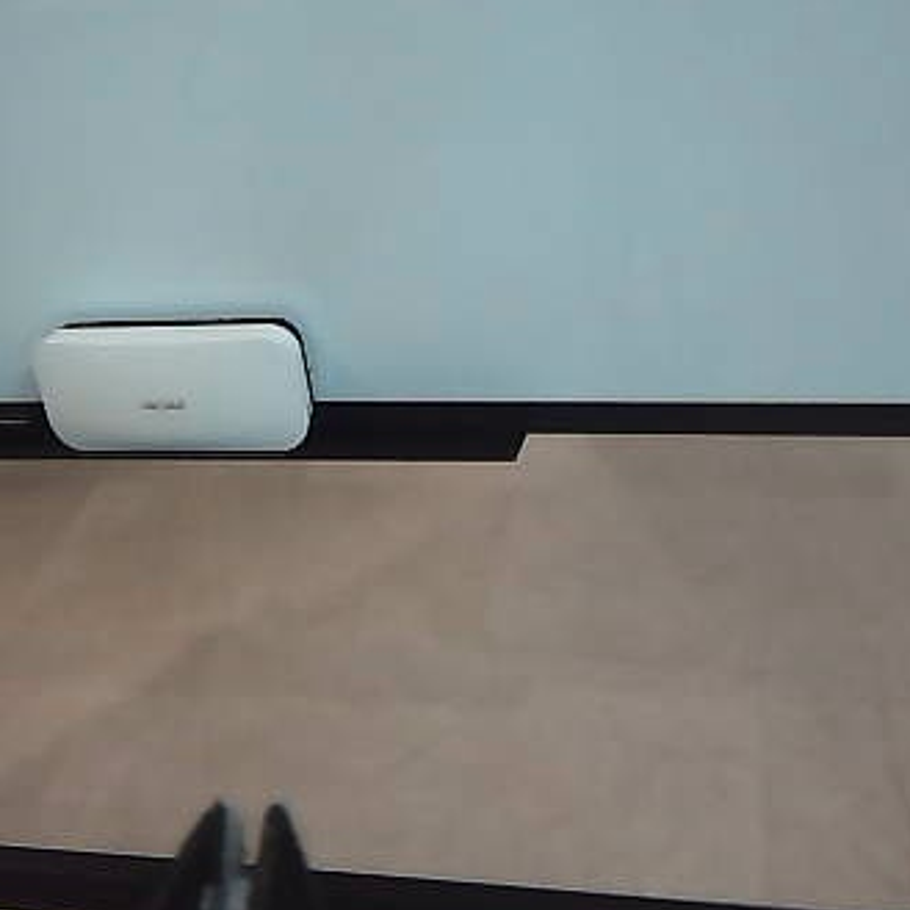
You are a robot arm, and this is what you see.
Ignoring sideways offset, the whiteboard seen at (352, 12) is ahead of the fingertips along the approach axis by 42.4 cm.
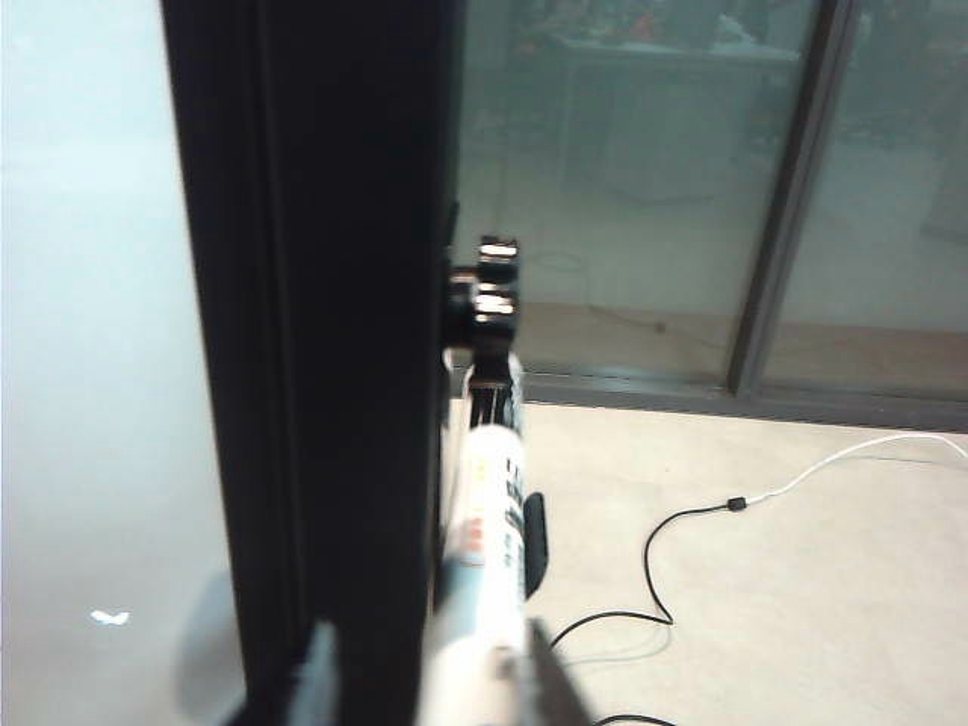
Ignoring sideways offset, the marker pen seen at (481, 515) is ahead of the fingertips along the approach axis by 2.7 cm.
